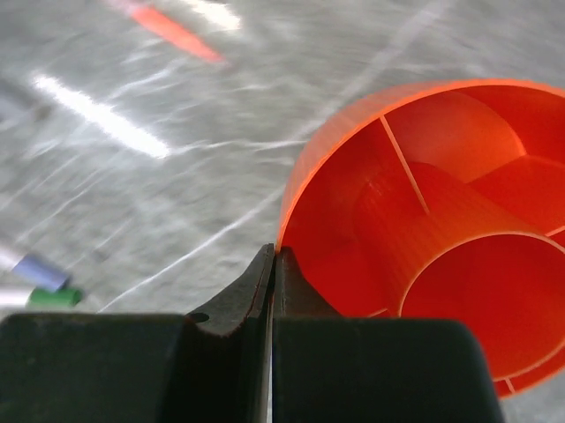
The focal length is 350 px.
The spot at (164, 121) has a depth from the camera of 20.9 centimeters.
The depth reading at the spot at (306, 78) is 20.1 centimeters.
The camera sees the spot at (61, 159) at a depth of 21.7 centimeters.
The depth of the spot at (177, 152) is 21.7 centimeters.
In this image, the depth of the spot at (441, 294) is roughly 16.3 centimeters.
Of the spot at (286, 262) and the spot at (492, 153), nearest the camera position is the spot at (286, 262).
